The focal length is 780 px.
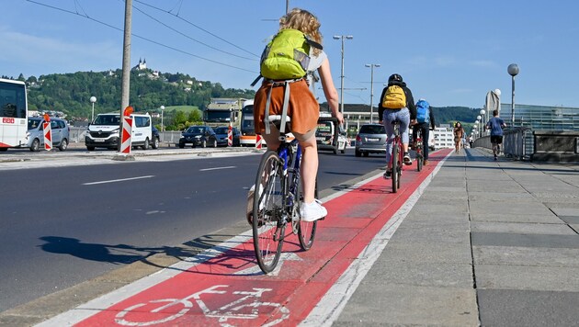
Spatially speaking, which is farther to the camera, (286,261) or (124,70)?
(124,70)

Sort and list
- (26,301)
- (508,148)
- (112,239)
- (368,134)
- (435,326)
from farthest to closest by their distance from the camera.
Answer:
(368,134) > (508,148) > (112,239) > (26,301) > (435,326)

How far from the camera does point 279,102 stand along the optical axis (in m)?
5.11

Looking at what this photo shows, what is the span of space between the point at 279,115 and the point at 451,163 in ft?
58.8

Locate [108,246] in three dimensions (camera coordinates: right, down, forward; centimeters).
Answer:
(-157, 72, 676)

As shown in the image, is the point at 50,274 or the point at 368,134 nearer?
the point at 50,274

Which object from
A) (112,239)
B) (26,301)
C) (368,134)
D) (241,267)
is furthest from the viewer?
(368,134)

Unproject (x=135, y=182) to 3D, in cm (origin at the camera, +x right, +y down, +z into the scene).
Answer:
(-279, 34, 1412)

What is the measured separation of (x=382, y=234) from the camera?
6977 millimetres

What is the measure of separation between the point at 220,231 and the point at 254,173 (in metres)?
11.3

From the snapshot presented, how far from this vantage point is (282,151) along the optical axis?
5.32m

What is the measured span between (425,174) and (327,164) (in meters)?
7.34

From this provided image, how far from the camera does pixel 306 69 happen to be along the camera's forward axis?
5168 mm

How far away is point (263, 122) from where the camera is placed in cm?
513

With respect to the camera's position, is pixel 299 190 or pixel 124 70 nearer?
pixel 299 190

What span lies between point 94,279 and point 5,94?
2723 centimetres

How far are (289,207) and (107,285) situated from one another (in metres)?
1.31

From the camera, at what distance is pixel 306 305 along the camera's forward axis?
4277 millimetres

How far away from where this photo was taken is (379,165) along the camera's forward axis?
23.8 m

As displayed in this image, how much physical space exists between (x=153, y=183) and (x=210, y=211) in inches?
182

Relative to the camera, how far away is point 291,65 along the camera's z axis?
5031 millimetres

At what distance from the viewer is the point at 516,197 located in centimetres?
1108

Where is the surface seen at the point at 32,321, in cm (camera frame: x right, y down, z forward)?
(-129, 79, 391)
